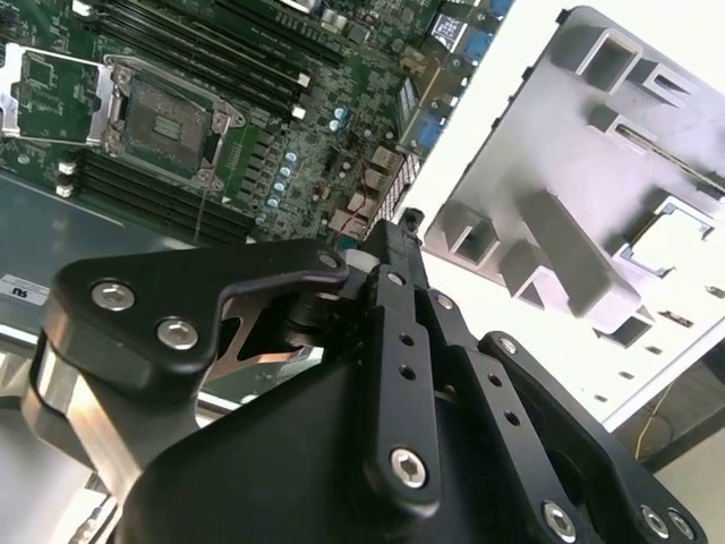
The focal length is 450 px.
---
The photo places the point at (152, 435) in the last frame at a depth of 2.6 inches.
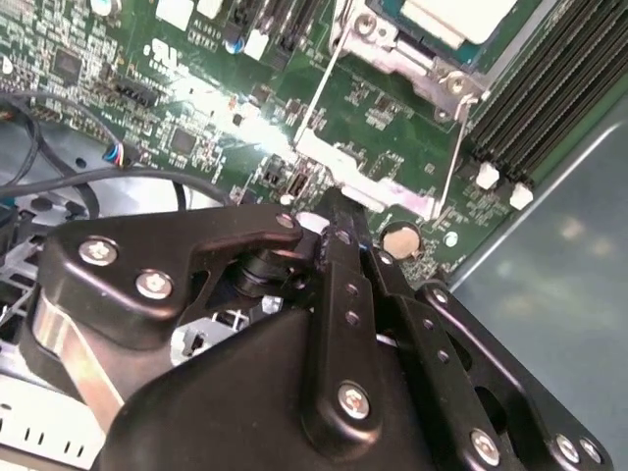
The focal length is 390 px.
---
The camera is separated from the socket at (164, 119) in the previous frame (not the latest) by 12.9 inches.
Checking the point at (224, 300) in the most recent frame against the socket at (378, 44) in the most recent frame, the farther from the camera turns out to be the socket at (378, 44) in the most recent frame.
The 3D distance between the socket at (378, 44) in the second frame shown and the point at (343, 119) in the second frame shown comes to 1.4 inches.
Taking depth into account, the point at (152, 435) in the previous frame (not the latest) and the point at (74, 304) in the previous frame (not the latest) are 0.9 inches apart.
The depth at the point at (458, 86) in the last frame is 6.5 inches.
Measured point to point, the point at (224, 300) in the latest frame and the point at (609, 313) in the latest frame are 7.7 inches apart.
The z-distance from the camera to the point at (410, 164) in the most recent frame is 7.5 inches.
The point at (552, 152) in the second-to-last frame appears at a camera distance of 13.6 inches.
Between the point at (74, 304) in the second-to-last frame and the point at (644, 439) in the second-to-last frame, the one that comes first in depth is the point at (74, 304) in the second-to-last frame.
